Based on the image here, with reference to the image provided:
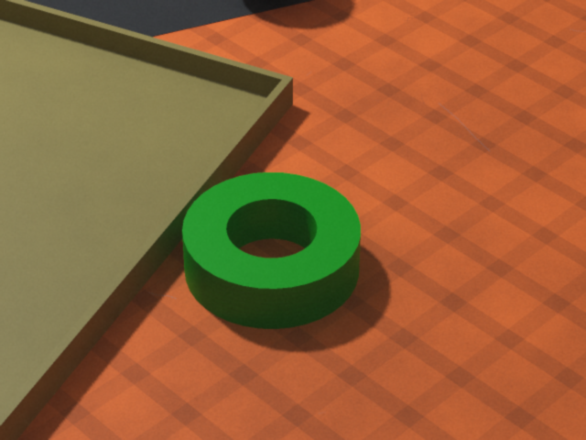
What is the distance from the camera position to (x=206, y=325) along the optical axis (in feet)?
1.83

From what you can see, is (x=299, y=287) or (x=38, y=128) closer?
(x=299, y=287)

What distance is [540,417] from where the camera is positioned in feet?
1.73

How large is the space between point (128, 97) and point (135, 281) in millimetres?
114

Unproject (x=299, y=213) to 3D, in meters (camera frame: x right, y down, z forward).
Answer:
(0.002, -0.002, 0.580)

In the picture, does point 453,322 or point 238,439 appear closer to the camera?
point 238,439

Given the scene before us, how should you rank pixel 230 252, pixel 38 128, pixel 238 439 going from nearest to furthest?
1. pixel 238 439
2. pixel 230 252
3. pixel 38 128

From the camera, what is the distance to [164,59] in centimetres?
66.8

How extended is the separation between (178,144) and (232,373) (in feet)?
0.40

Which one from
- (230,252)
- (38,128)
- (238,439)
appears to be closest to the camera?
(238,439)

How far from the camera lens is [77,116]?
0.64 meters

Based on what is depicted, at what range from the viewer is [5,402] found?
525mm

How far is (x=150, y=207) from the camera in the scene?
601 millimetres

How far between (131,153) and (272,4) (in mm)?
123

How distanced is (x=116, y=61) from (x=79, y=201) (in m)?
0.09

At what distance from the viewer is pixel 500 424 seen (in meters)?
0.52

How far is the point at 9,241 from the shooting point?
0.59 meters

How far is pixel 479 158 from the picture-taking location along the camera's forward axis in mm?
630

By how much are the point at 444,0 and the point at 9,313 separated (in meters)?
0.26

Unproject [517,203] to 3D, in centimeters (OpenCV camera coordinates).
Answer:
(8.5, -0.6, 60.9)

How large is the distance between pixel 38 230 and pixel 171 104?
0.09 m

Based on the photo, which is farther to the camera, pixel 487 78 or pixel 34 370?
pixel 487 78

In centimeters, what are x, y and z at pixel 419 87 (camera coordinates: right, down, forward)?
(5.2, -5.5, 66.5)
